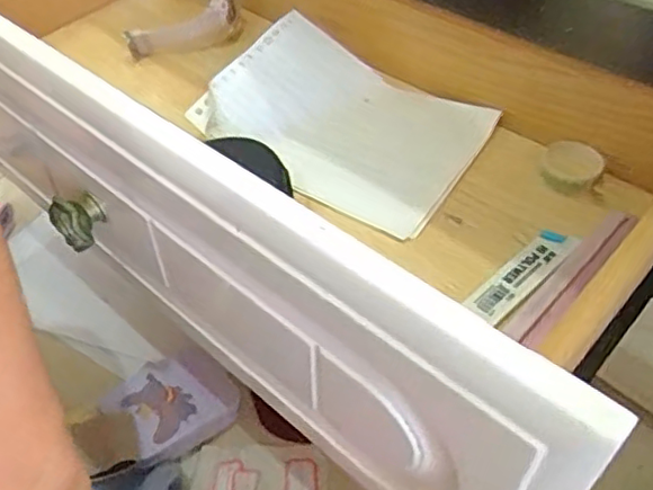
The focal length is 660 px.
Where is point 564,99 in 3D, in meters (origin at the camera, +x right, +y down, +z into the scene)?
(0.146, -0.090, 0.421)

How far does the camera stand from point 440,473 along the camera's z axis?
0.274 metres

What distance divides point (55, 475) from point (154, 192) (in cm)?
13.1

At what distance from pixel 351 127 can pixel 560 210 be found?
0.472 feet

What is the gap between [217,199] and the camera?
0.271 meters

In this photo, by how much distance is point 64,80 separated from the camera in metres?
0.317

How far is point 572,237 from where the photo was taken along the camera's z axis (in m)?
0.381

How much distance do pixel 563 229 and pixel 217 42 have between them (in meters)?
0.298

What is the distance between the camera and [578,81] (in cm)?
40.6

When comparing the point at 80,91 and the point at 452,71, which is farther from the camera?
the point at 452,71

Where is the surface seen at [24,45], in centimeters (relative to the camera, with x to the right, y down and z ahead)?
(-15.7, -10.4, 33.4)

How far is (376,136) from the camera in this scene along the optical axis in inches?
17.71

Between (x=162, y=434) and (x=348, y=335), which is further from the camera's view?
(x=162, y=434)

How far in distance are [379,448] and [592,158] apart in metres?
0.230

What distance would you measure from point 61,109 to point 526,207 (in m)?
0.270

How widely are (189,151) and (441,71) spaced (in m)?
0.255

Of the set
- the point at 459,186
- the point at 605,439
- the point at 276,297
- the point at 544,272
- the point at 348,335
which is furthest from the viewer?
the point at 459,186

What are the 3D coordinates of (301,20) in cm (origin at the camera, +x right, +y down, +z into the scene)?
(-1.9, -16.6, 49.0)

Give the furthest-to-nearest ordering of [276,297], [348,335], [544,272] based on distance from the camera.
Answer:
[544,272]
[276,297]
[348,335]

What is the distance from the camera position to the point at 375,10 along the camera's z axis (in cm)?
47.5

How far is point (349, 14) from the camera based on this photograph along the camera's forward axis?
1.618 ft

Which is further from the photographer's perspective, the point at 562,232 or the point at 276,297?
the point at 562,232

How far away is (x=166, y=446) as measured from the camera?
45.3 cm
